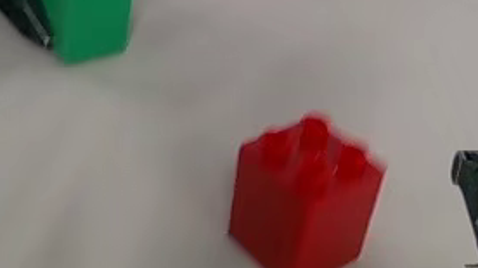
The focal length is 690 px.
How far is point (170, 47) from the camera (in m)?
0.32
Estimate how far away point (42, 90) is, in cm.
28.3
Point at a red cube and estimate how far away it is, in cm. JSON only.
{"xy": [309, 184], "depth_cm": 18.8}
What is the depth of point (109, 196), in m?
0.23
